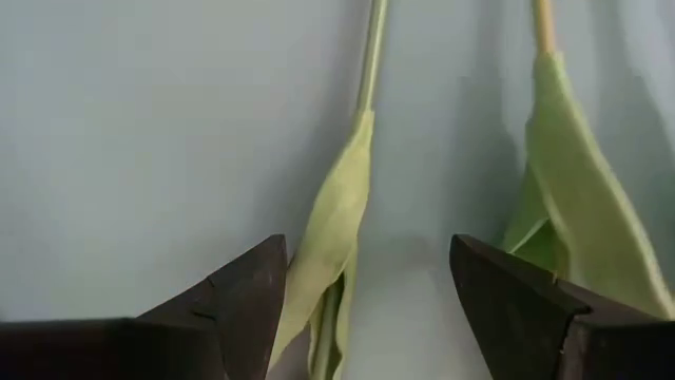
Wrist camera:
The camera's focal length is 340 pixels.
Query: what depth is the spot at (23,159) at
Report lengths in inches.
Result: Roughly 5.1in.
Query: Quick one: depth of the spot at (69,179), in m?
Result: 0.130m or so.
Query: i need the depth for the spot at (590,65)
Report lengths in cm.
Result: Approximately 10.2cm.
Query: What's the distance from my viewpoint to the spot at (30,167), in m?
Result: Close to 0.130m.
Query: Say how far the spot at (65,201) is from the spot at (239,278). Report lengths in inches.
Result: Estimated: 4.1in.
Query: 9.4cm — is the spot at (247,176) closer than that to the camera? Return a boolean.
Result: false
